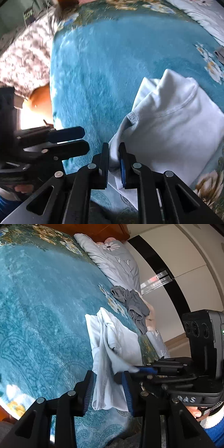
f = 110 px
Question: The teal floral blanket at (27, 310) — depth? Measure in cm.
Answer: approx. 12.1 cm

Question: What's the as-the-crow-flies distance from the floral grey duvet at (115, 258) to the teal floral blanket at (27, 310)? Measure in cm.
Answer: approx. 102.5 cm

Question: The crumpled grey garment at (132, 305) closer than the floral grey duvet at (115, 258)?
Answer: yes

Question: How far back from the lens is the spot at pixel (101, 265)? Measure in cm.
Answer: approx. 64.1 cm

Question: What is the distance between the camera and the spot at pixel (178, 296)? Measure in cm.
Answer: approx. 152.6 cm

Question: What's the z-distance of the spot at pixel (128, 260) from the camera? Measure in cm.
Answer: approx. 90.9 cm

